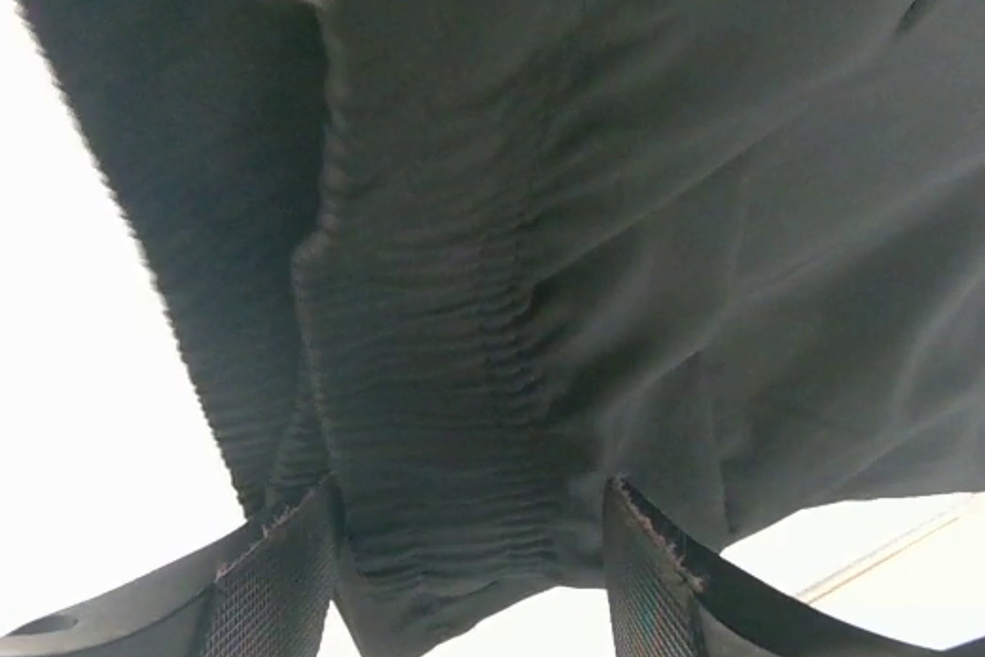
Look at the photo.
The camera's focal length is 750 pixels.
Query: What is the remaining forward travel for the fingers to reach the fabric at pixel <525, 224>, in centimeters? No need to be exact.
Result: 2
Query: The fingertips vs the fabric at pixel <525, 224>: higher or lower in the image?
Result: lower
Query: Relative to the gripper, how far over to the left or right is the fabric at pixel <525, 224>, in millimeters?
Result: 10 right
